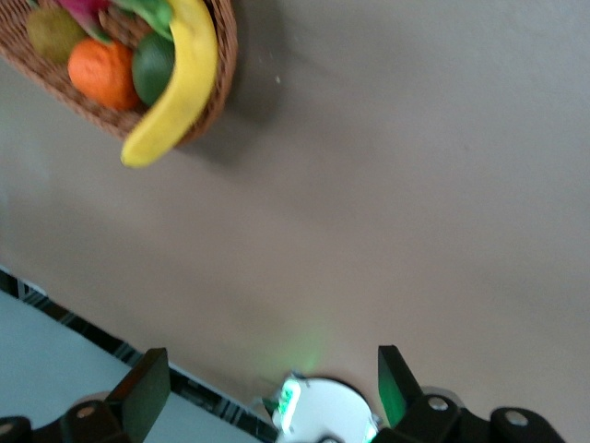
the point at column 276, row 274 depth from viewpoint (centimetres) = 53.7
measured depth of the point at column 530, row 245 (centimetres) = 39.6
the point at column 530, row 220 camera distance (centimetres) = 38.2
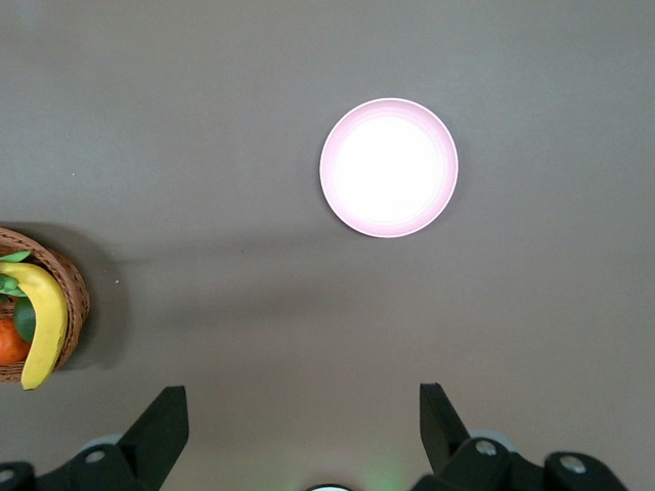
the point at column 591, row 188 depth from viewpoint (centimetres) = 58.3
measured depth of the point at column 528, row 456 (centimetres) = 67.2
the point at column 637, row 274 camera distance (centimetres) = 60.4
